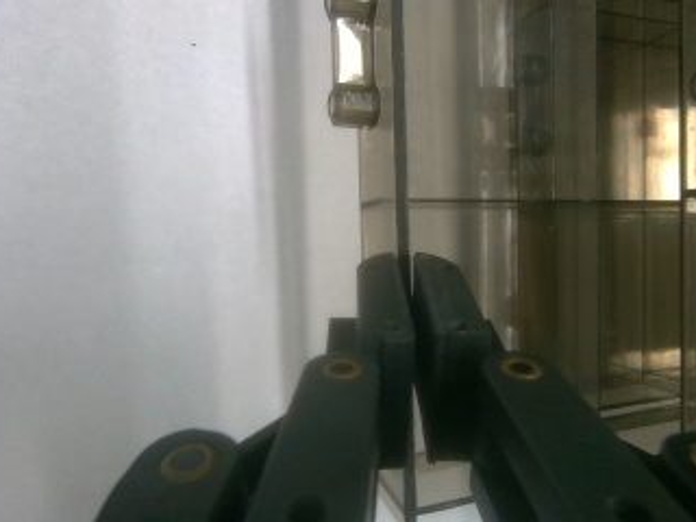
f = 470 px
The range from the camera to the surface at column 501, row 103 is 6.9 inches.
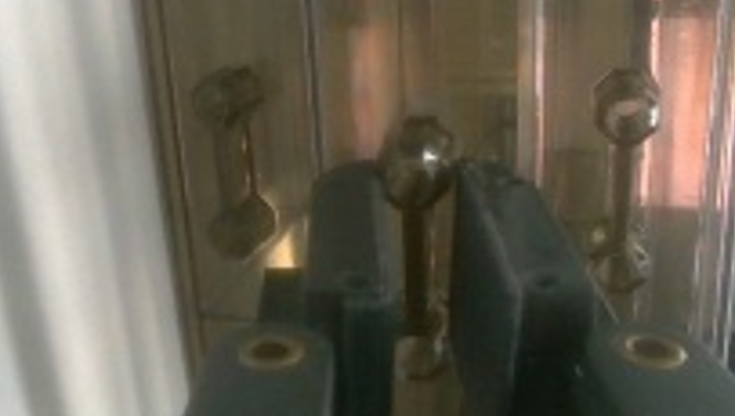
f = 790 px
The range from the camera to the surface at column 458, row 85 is 5.0 inches.
